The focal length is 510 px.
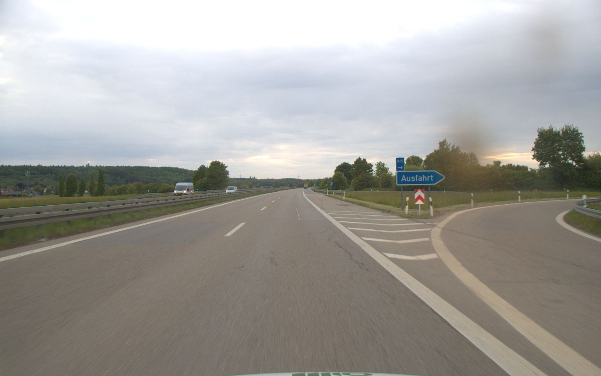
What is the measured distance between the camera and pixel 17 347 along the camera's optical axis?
15.6ft

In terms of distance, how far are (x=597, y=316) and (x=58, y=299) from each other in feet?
22.6

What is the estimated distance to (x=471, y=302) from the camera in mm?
6761

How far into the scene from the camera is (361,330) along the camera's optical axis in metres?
5.35

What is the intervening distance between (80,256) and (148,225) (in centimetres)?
878

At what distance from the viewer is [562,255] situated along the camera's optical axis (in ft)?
38.2

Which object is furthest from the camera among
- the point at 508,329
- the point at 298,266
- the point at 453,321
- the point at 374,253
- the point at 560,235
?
the point at 560,235

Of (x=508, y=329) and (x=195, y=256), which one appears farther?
(x=195, y=256)

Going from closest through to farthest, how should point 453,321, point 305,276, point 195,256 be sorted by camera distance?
point 453,321 → point 305,276 → point 195,256

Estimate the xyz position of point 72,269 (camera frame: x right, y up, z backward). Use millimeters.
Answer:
(-4350, -1494, -9419)

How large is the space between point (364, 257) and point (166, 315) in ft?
19.5

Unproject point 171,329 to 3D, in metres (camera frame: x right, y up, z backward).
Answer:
(-1.45, -1.48, -5.44)

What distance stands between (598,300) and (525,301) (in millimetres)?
1031

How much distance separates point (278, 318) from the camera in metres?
5.89

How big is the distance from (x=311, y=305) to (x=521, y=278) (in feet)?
13.6

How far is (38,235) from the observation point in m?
14.5

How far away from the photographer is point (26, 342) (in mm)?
4910

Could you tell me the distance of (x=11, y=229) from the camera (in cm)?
1386

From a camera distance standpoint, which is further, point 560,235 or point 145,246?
point 560,235

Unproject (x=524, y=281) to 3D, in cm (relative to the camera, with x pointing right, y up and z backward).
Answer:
(359, -150, -827)

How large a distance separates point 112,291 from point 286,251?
5.29 meters

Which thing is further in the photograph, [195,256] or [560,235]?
[560,235]

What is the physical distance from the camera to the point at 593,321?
19.1 ft
